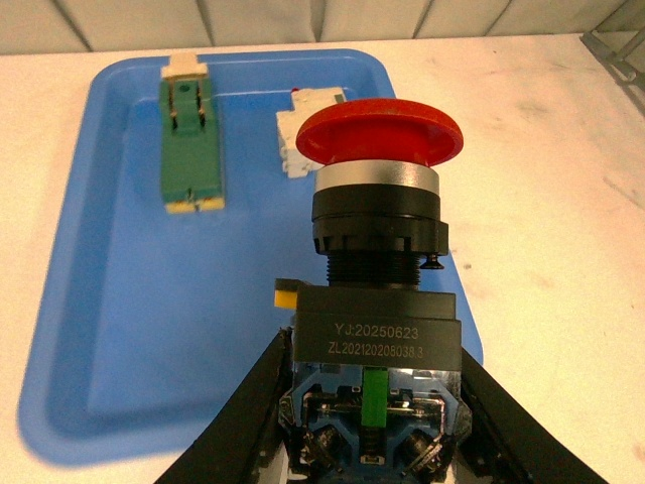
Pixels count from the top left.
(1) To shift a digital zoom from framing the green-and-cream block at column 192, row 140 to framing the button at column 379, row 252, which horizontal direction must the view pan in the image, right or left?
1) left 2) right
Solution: 2
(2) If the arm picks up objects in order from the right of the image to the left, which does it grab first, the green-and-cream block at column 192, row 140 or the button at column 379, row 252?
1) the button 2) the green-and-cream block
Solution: 1
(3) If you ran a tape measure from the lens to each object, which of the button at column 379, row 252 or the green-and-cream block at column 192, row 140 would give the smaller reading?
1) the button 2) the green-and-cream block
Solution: 1
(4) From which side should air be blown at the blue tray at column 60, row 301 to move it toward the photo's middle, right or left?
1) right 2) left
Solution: 2
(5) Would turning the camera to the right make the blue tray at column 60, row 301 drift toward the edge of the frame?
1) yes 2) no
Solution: 1
